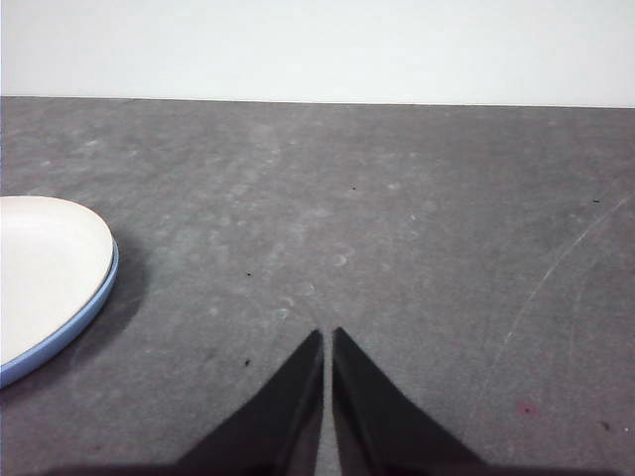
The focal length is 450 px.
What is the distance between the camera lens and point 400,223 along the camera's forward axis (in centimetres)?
40.3

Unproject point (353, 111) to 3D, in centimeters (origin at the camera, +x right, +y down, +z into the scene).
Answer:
(4.3, -18.9, 67.5)

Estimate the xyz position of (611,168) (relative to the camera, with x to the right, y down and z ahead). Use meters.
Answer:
(0.307, -0.074, 0.482)

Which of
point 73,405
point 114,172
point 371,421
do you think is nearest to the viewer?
point 371,421

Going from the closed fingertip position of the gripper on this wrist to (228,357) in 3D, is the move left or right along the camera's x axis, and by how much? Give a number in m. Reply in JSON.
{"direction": "left", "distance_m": 0.061}

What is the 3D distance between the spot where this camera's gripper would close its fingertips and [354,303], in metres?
0.19

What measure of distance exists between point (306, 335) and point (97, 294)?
13.7cm

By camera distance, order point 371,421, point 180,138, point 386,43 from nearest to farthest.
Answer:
point 371,421, point 180,138, point 386,43

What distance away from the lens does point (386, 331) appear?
29.1 centimetres

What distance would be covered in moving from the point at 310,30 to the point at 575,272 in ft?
1.67

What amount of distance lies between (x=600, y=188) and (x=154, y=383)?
1.425 feet

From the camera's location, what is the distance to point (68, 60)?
75.3 cm

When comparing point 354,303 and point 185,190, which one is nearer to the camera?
point 354,303

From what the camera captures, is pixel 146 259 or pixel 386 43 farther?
pixel 386 43

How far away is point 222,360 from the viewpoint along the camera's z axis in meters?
0.28

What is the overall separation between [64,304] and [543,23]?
0.65m

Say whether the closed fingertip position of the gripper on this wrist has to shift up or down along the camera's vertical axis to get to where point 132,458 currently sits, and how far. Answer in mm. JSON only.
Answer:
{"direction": "down", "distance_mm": 81}

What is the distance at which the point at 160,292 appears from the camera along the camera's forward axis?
0.33 metres

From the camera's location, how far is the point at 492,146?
0.54 metres

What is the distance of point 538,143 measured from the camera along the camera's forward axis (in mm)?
545

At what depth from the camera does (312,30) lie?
66.0 cm

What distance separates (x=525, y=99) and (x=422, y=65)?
6.27 inches

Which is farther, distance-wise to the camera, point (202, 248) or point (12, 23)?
point (12, 23)

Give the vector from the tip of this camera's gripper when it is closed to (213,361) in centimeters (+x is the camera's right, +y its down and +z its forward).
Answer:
(-6.9, 4.7, 15.1)

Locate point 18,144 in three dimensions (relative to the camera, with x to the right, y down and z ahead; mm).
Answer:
(-417, -126, 609)

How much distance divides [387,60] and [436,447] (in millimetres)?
667

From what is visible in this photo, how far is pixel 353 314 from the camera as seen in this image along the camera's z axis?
305 mm
